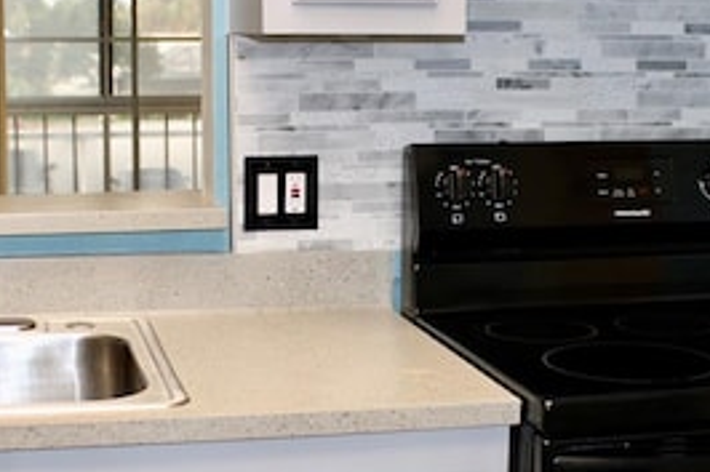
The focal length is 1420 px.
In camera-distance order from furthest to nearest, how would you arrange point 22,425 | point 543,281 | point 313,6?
point 543,281 > point 313,6 > point 22,425

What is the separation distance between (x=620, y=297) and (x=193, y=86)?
5018 mm

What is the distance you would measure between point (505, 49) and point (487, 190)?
243mm

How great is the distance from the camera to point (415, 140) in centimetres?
231

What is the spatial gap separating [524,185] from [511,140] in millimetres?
103

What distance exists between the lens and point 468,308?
2262 mm

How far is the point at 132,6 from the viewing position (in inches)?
272

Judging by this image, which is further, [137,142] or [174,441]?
[137,142]

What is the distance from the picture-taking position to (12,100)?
269 inches

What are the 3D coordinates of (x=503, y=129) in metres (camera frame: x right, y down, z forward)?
(0.24, -0.17, 2.35)

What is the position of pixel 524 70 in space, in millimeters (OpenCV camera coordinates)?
(276, -269, 2348)

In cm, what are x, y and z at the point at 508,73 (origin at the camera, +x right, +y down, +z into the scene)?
(25, -26, 234)

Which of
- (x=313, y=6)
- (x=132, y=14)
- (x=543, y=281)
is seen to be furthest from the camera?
(x=132, y=14)

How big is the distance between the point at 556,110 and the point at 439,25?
0.45 metres

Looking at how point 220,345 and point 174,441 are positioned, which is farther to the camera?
point 220,345

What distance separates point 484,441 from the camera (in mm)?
1781

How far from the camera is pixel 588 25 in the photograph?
2.38 metres

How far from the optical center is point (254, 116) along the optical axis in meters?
2.24

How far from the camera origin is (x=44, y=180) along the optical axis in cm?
692

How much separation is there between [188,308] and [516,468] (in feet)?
2.20

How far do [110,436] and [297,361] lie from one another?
36 centimetres

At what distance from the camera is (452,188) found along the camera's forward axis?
7.41 feet

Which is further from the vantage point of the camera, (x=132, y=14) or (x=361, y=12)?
(x=132, y=14)
